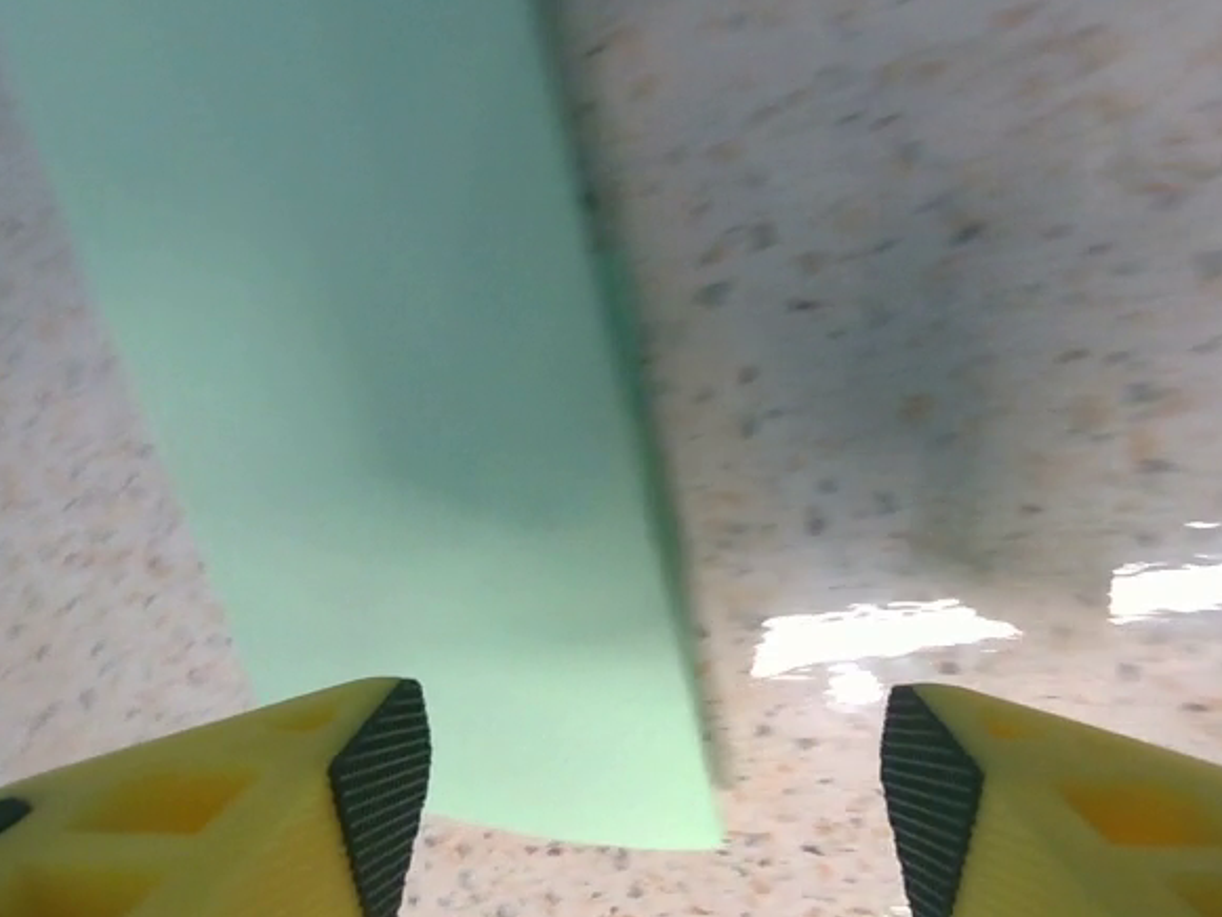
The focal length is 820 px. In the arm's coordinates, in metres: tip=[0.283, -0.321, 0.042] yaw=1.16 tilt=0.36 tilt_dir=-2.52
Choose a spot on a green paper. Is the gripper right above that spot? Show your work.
Green paper: pixel (295, 114)
Spot straight below the gripper: (720, 591)
Error right in the image ≈ -0.065 m
Error up in the image ≈ 0.068 m
Image right, in the arm's axes = (cos(yaw), sin(yaw)) = (cos(1.16), sin(1.16)) = (0.399, 0.917)
Image up, in the arm's axes = (-sin(yaw), cos(yaw)) = (-0.917, 0.399)
Move = error right · image right + error up · image up = -0.065 · (0.399, 0.917) + 0.068 · (-0.917, 0.399) = (-0.088, -0.032) m
Goal = tip + move = (0.283, -0.321) + (-0.088, -0.032) = (0.195, -0.353) m
Length of the move = √((-0.088)² + (-0.032)²) = 0.094 m
Lined up (within 0.02 m)? 0.094 ≥ 0.02, so no
